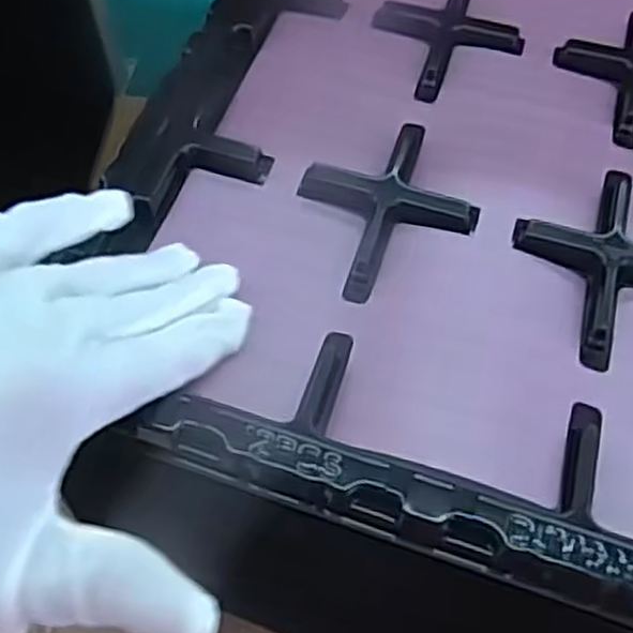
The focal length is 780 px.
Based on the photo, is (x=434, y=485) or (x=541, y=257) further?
(x=541, y=257)

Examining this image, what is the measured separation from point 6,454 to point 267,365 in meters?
0.090

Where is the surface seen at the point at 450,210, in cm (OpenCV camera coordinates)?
(4.8, -3.9, 28.4)

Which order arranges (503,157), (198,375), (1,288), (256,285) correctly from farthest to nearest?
1. (503,157)
2. (256,285)
3. (198,375)
4. (1,288)

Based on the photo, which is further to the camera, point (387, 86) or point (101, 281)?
point (387, 86)

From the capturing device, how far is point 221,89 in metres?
0.322

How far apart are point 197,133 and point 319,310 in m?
0.091

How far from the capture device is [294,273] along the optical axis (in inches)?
11.02

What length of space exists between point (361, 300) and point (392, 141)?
0.076 m

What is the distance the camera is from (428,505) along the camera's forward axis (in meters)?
0.227

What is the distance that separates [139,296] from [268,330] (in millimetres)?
45

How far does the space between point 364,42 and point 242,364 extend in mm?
170

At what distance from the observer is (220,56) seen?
1.091 feet

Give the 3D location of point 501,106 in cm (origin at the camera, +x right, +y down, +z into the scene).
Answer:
(7.8, -8.8, 32.6)

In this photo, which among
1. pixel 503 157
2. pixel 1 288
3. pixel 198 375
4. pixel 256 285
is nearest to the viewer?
pixel 1 288

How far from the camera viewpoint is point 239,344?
25.9 centimetres

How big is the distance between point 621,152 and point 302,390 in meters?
0.167

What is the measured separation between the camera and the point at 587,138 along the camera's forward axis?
0.318 meters

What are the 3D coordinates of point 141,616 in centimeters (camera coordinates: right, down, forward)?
(-4.2, 7.1, 19.1)

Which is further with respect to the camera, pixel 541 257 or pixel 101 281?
pixel 541 257

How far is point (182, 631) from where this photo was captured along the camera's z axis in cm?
18.7

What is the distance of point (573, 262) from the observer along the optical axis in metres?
0.279

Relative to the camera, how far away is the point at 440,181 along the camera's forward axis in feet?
0.987
